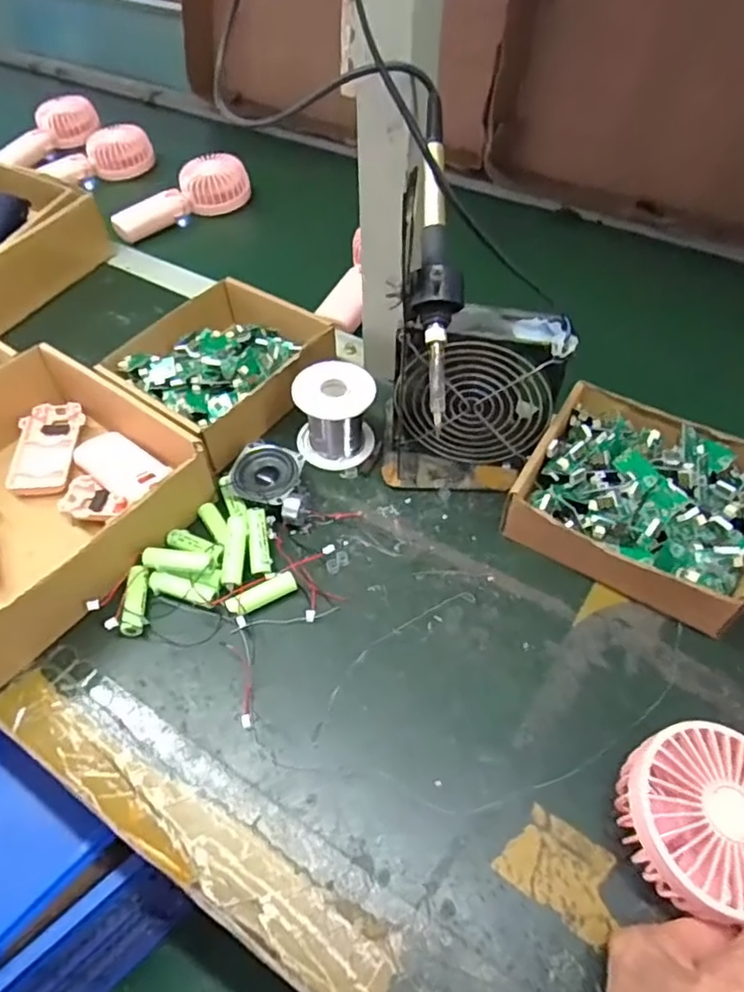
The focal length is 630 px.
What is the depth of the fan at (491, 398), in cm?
48.0
